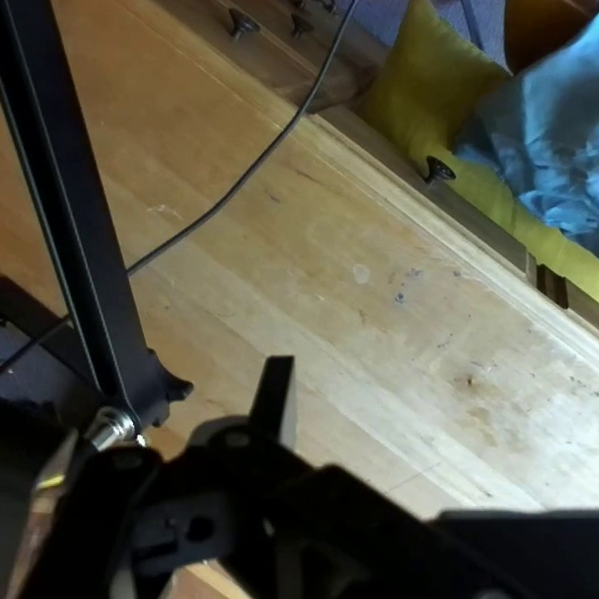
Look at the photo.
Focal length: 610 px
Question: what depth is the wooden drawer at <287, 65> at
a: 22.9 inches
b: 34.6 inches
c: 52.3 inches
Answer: a: 22.9 inches

